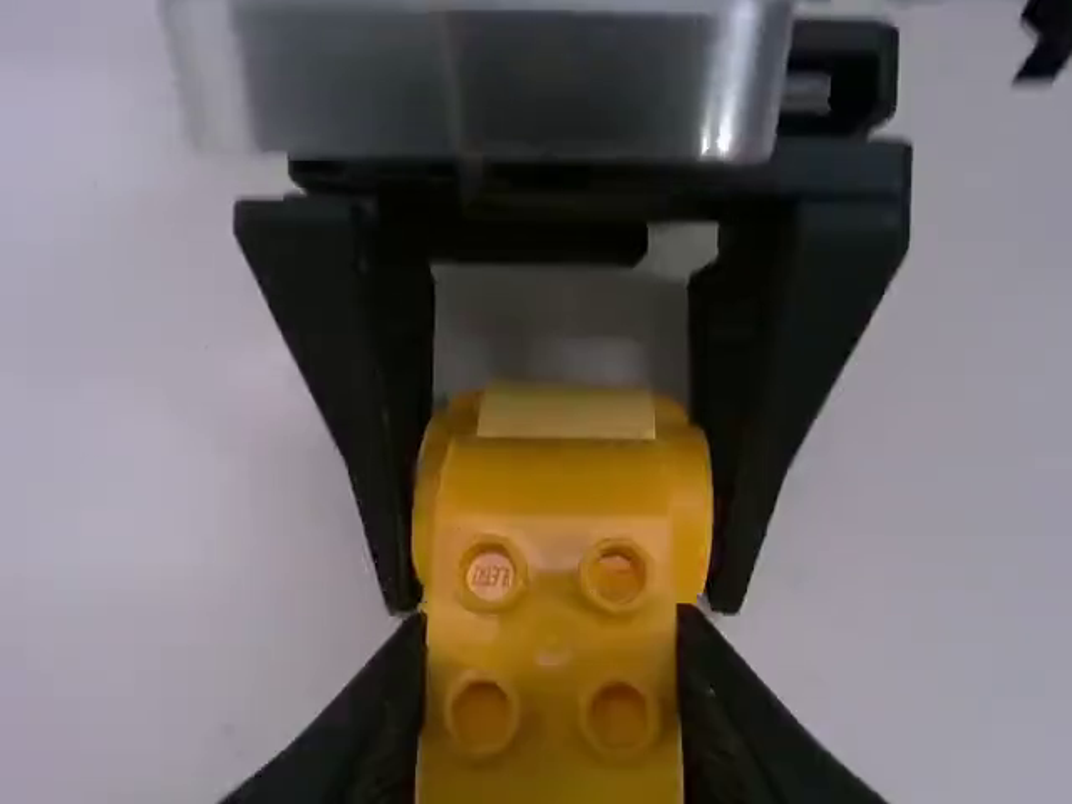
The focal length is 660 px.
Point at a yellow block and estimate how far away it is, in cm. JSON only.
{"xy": [563, 506], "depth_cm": 9.0}
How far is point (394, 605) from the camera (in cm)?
13.1
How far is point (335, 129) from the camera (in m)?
0.065
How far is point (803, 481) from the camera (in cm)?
15.1
